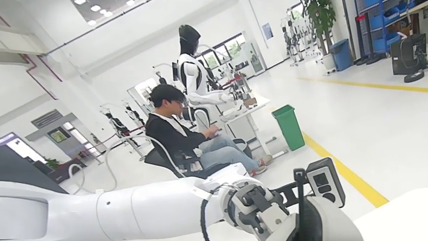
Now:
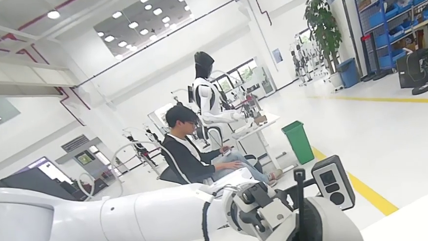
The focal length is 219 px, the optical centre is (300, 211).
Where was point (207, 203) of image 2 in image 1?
[205, 200]
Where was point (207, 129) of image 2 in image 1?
[193, 110]
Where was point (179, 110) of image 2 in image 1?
[165, 89]
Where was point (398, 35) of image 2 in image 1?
[394, 18]
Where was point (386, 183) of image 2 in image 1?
[374, 173]
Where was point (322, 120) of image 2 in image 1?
[313, 104]
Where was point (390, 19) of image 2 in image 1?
out of view
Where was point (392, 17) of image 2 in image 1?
out of view
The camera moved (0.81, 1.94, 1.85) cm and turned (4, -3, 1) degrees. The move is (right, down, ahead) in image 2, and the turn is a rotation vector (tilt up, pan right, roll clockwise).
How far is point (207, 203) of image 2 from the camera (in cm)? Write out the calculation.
Same point in image 1: (205, 200)
Lens distortion: small
With the camera's turn undone = (205, 200) rotated by (-4, 3, -1) degrees = (218, 217)
Parallax in y = 217 − 203 = 14 px
Pixels from centre = 217 − 211 = 6 px
Depth = (focal length × move down − pixels from centre × move ahead) / parallax = (219 × 1.94 − 6 × 1.85) / 14 = (424.86 − 11.1) / 14 = 413.76 / 14 = 29.6 cm
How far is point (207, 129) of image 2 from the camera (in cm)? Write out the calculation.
Same point in image 1: (193, 110)
Lens distortion: small
With the camera's turn undone = (193, 110) rotated by (-4, 3, -1) degrees = (208, 132)
Parallax in y = 132 − 129 = 3 px, too small to triangulate
Estimated depth ≈ 251.6 cm
